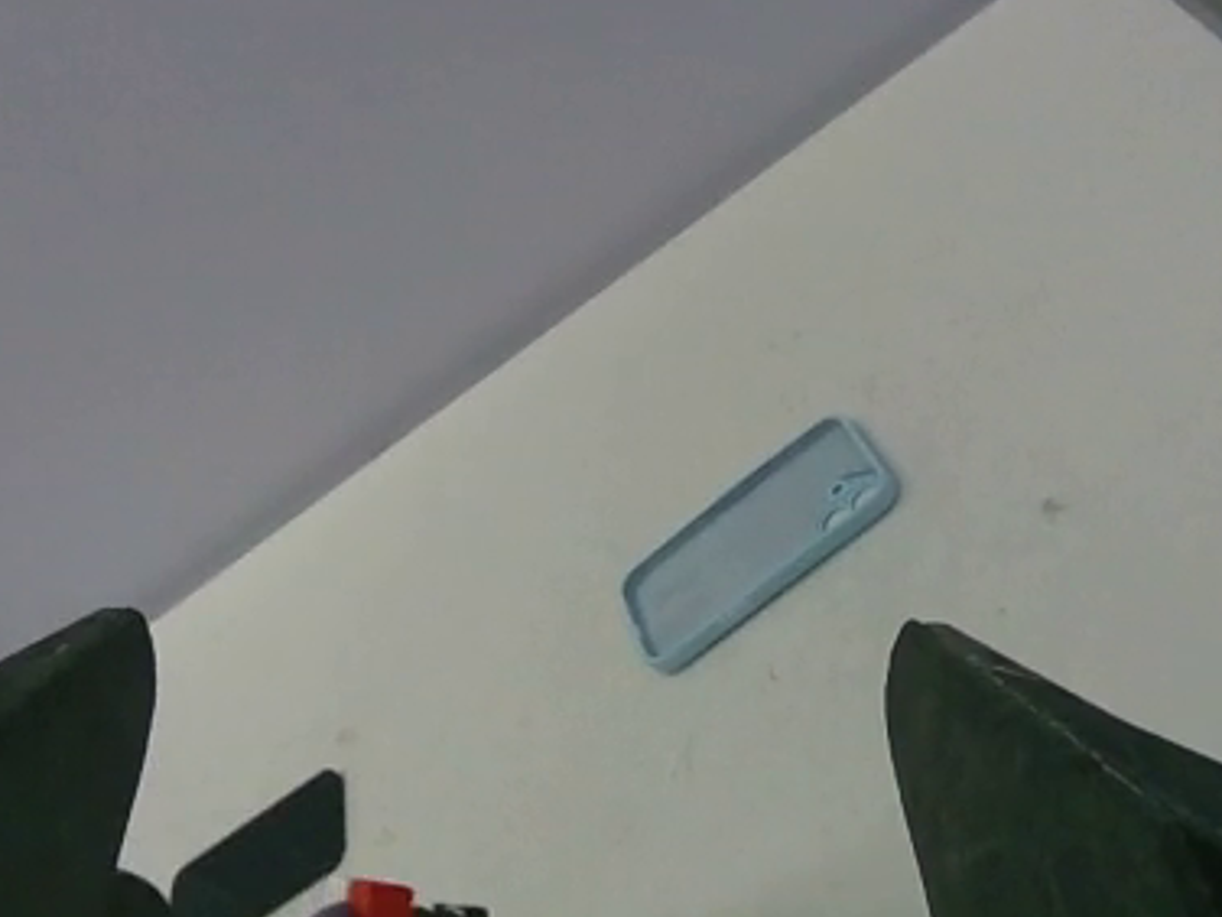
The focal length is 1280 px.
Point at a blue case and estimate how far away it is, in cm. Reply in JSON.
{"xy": [827, 486], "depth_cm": 63.6}
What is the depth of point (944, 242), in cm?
68.6
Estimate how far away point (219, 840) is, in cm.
82.0
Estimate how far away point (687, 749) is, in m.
0.600
